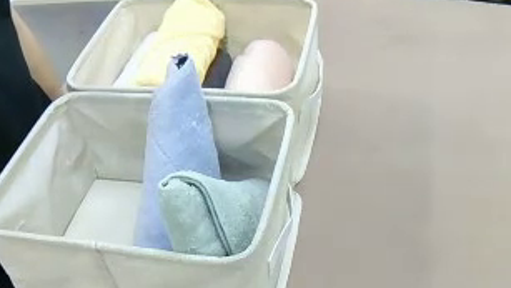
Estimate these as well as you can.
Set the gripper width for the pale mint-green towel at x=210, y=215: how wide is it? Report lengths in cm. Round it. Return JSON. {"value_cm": 7}
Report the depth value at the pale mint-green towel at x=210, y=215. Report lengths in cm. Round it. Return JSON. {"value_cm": 49}
